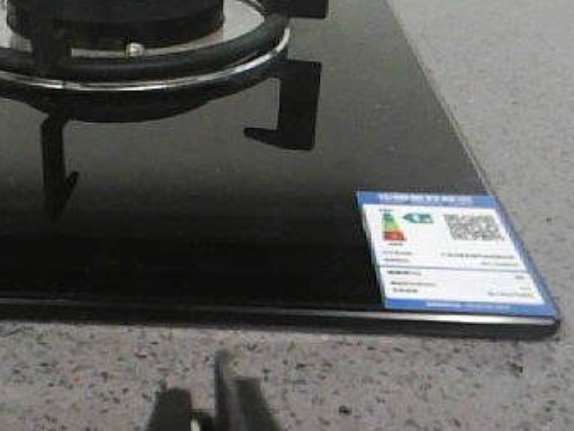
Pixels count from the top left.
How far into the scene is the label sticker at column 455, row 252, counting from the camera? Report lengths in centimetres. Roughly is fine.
Approx. 26 cm.
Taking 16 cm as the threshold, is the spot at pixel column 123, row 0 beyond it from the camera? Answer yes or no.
Yes.
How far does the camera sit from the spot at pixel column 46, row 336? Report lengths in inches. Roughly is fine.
Approx. 9 in.
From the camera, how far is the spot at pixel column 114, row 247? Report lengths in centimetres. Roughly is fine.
Approx. 25 cm.
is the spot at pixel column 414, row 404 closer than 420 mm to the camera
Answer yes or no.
Yes.
